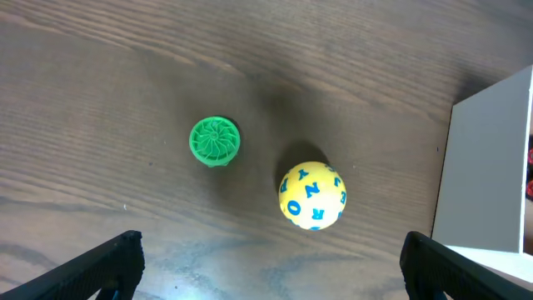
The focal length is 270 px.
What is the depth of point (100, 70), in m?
0.307
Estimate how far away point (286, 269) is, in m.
0.280
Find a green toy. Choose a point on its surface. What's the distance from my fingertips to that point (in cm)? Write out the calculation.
Where the fingertips would meet: at (266, 246), depth ≈ 9.5 cm
Green toy: at (215, 141), depth ≈ 27.8 cm
Forward = object depth − fingertip depth = 27.8 − 9.5 = 18.3 cm
Right of the fingertips ≈ -5.4 cm
Down from the fingertips ≈ -4.3 cm
Distance = √(forward² + right² + down²) = √(18.3² + (-5.4)² + (-4.3)²) = 19.6 cm
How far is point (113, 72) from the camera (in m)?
0.308
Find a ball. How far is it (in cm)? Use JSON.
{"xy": [312, 194], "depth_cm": 23.9}
